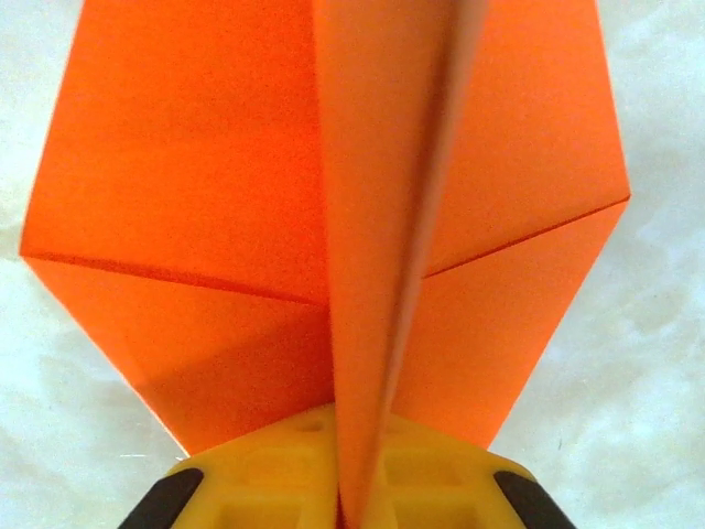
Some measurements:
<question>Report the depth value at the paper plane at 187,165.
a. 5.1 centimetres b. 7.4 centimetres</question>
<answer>b.</answer>
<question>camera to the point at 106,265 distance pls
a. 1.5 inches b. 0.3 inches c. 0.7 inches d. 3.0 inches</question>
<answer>d.</answer>
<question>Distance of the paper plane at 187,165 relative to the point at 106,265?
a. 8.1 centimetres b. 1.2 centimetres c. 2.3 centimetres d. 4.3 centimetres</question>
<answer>c.</answer>
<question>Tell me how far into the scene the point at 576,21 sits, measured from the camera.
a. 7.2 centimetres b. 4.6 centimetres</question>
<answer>a.</answer>
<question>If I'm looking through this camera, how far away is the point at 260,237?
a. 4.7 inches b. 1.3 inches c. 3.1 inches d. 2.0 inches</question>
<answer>c.</answer>
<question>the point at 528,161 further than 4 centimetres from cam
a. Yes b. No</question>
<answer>a.</answer>
